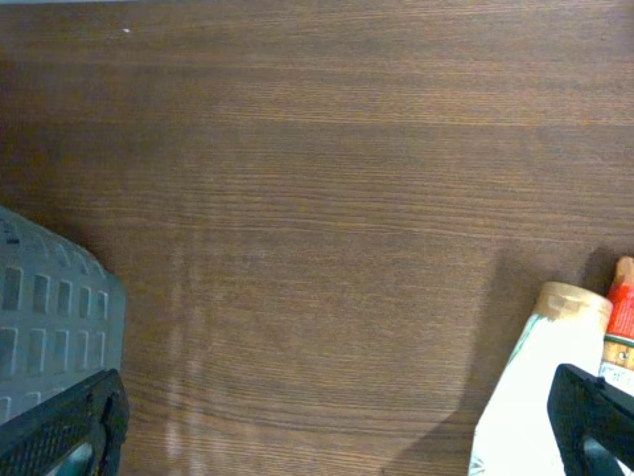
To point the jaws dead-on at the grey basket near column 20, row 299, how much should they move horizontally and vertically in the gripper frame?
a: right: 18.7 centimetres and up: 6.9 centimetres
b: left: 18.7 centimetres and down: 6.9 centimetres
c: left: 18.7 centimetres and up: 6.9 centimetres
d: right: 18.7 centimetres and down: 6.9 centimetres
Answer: b
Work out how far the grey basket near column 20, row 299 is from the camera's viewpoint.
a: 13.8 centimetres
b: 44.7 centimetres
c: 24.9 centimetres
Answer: c
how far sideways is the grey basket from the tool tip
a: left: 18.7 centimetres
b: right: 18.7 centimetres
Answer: a
